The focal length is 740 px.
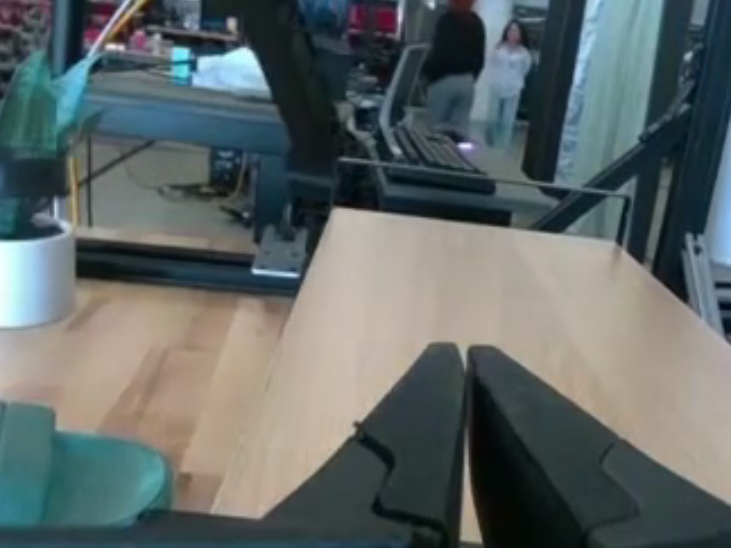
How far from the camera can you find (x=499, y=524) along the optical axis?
83mm

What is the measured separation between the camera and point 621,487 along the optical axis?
0.064 m

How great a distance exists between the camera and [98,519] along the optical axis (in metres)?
0.334

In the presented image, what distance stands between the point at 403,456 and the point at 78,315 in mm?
515

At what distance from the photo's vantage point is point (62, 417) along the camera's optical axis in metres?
0.426

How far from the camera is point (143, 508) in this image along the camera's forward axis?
0.344m

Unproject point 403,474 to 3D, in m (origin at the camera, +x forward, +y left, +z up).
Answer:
(0.066, -0.004, -0.018)

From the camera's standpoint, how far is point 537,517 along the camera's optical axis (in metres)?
0.069

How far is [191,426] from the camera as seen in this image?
16.77 inches

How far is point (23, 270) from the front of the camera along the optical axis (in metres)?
0.521

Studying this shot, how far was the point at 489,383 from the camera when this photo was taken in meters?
0.090

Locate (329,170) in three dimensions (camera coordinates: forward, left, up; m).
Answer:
(0.703, 0.034, 0.099)

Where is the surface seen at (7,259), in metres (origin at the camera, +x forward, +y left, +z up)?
(0.517, 0.247, 0.011)
